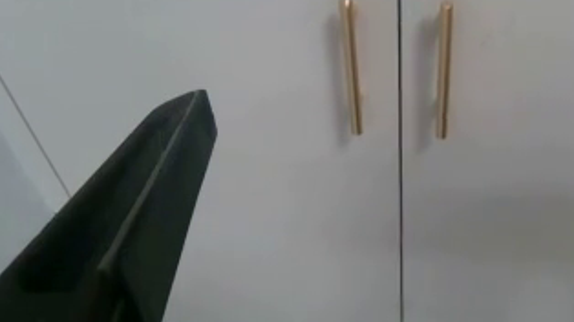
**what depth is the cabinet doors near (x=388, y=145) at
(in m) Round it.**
0.56 metres

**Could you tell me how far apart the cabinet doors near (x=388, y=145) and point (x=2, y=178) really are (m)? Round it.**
0.37 metres

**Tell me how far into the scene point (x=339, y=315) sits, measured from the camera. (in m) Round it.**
0.79 metres

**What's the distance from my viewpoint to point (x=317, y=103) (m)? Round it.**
0.53 metres

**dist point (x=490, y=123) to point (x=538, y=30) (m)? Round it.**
0.11 metres

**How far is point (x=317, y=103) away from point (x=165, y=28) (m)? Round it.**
0.14 metres

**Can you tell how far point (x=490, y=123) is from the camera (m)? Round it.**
0.52 metres

